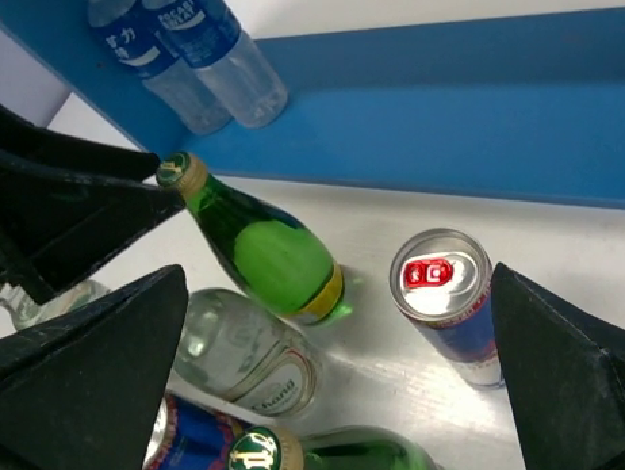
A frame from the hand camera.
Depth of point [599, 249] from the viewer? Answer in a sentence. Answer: The estimated depth of point [599, 249] from the camera is 35.9 centimeters.
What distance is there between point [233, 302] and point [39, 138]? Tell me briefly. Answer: Going straight from point [233, 302] to point [39, 138] covers 16.0 centimeters.
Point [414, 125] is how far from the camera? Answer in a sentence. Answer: From the look of it, point [414, 125] is 48.4 centimeters from the camera.
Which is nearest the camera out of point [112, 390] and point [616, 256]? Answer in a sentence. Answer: Comparing how far point [112, 390] and point [616, 256] are from the camera, the nearer is point [112, 390].
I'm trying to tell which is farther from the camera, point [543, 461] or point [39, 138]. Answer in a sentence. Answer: Of point [543, 461] and point [39, 138], the more remote from the camera is point [39, 138].
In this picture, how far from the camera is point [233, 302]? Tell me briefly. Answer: Point [233, 302] has a depth from the camera of 33.7 centimeters.
